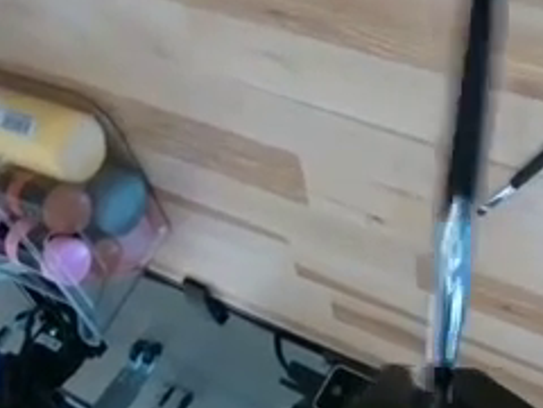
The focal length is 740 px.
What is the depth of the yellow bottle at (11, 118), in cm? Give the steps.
True span ≈ 4.6 cm
Edges: (0, 156), (19, 93)
Span in pixels = √((19 − 0)² + (156 − 93)²) = 66 px
Depth = focal length × true span ÷ span in pixels = 740 × 4.6 ÷ 66 = 51.6 cm
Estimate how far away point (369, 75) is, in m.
0.353
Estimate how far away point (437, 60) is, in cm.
32.4
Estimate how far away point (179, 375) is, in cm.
384.1
